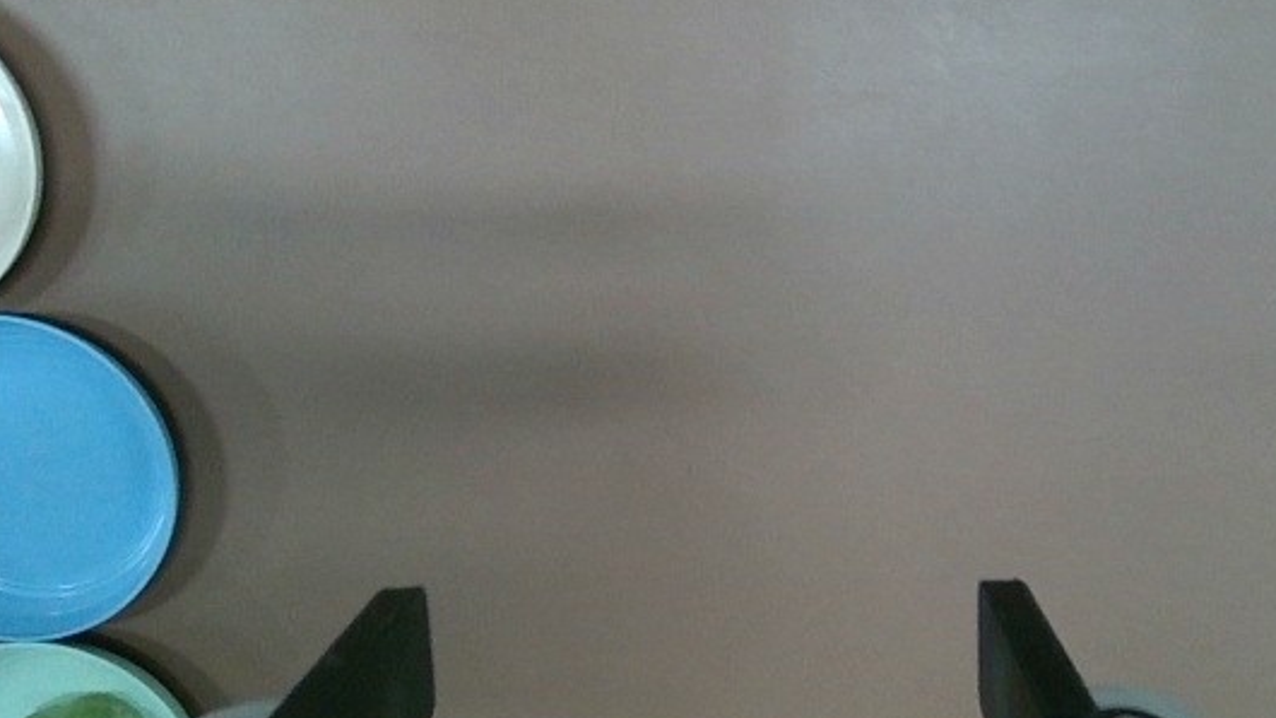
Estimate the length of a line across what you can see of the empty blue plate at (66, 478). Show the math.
Physical size ≈ 17.5 cm
Edge pixels: (87, 340), (87, 630)
Size in the image = 630 - 340 = 290 px
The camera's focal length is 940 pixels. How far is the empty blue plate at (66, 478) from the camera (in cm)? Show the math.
Depth = focal length × physical size / size in the image = 940 × 17.5 / 290 = 56.7 cm
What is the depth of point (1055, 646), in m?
0.126
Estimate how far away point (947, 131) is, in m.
0.520
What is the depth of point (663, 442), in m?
0.548
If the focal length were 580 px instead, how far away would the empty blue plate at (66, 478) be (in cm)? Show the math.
Depth = focal length × physical size / size in the image = 580 × 17.5 / 290 = 35.0 cm
